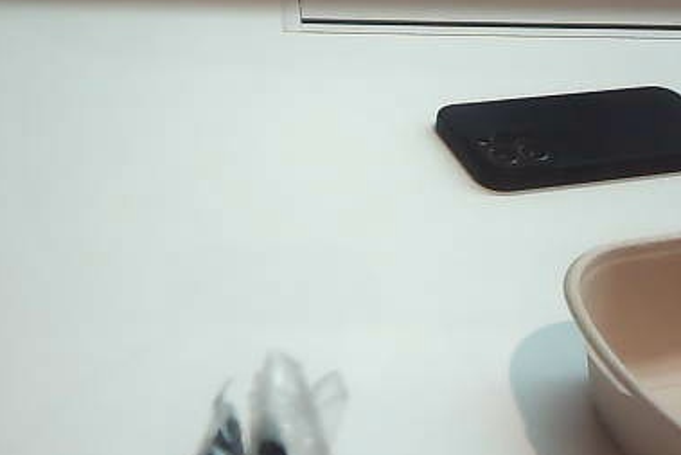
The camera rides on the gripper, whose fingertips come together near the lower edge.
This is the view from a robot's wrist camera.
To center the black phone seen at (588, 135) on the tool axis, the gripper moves 15.8 cm right and 15.4 cm down.
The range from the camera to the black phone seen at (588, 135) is 47.0 cm.
